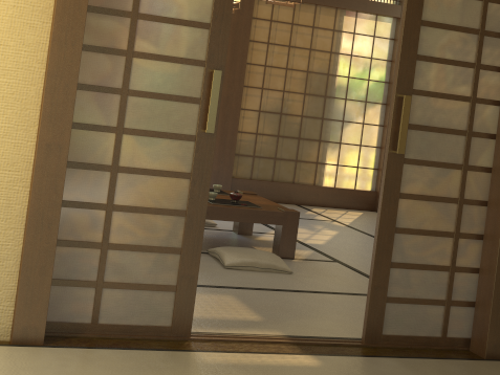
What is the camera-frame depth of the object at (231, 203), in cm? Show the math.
Opposite edges: (208, 201), (261, 206)
True span across the view ≈ 39.5 cm
Apparent span = √((261 − 208)² + (206 − 201)²) = 53 px
Focal length ≈ 930 px
Depth = focal length × true span ÷ apparent span = 930 × 39.5 ÷ 53 = 693.1 cm
